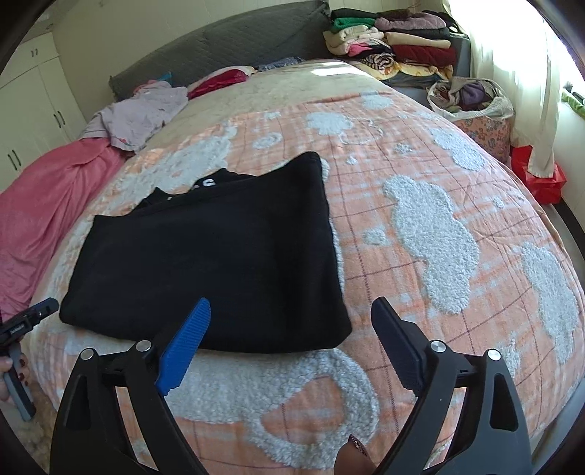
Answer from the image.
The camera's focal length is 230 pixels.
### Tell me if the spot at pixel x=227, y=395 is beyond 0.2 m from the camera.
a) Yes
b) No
b)

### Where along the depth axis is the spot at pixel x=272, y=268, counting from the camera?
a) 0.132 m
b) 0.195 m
b)

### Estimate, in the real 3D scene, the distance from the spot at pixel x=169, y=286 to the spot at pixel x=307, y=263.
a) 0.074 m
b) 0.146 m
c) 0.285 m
b)

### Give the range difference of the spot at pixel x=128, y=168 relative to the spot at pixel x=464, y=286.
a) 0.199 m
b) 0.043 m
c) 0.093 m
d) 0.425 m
d)

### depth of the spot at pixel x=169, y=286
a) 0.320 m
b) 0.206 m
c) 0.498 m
b)

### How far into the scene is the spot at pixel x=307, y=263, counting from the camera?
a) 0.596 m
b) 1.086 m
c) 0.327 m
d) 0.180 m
d)

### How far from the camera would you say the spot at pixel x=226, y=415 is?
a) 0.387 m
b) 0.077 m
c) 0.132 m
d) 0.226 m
c)

